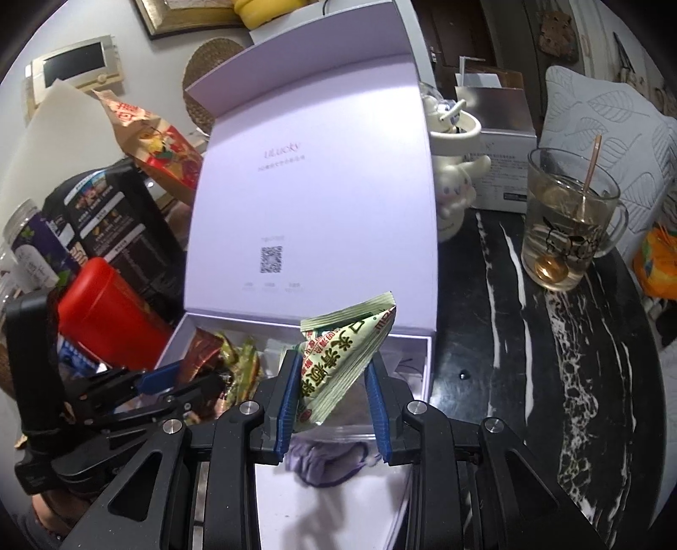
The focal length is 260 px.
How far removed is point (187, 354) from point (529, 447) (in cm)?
26.4

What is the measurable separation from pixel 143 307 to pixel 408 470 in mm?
304

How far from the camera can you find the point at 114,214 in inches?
8.49

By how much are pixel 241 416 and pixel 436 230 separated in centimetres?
13.1

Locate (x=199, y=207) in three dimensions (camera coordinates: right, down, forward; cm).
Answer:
(-13.2, -8.0, 22.4)

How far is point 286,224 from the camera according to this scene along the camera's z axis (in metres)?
0.177

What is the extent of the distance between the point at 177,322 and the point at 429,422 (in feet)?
1.136

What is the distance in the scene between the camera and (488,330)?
0.182 m

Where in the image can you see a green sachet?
[342,359]

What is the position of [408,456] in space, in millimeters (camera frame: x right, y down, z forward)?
(22, 49, 63)

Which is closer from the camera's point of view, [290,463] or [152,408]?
[152,408]

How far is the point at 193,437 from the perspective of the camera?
2.51 inches

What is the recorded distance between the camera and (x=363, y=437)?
10.9cm

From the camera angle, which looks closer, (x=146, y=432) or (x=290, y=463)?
(x=146, y=432)

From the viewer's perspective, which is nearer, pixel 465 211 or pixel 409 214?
pixel 409 214

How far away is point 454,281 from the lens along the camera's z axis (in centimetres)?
22.5

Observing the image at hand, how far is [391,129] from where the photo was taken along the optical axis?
0.484 feet

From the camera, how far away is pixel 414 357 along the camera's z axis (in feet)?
0.509
